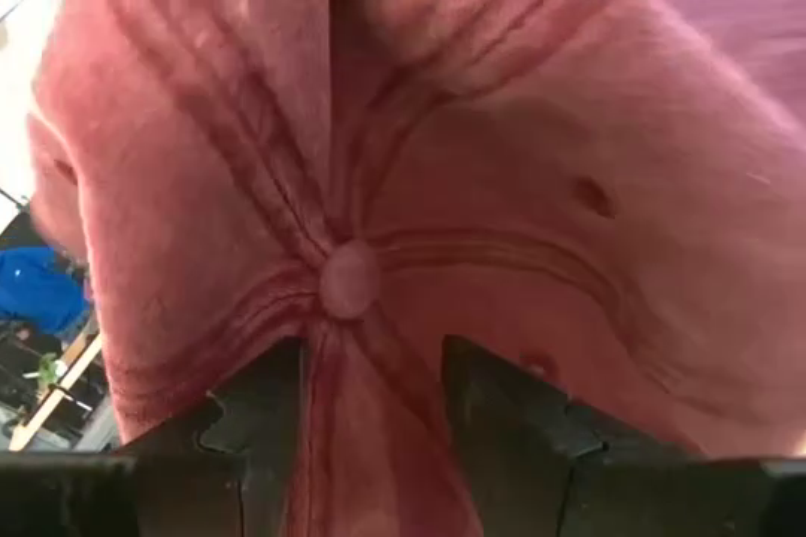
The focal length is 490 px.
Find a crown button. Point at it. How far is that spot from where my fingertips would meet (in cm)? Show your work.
Where the fingertips would meet: pixel (377, 357), depth ≈ 11.0 cm
Crown button: pixel (348, 279), depth ≈ 10.6 cm
Forward = object depth − fingertip depth = 10.6 − 11.0 = -0.4 cm
Right of the fingertips ≈ -0.7 cm
Down from the fingertips ≈ -1.8 cm
Total distance = √(forward² + right² + down²) = √((-0.4)² + (-0.7)² + (-1.8)²) = 2.0 cm
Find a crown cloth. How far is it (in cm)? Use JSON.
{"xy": [358, 373], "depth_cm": 10.7}
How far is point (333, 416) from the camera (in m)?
0.103
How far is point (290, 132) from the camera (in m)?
0.091
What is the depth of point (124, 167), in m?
0.082
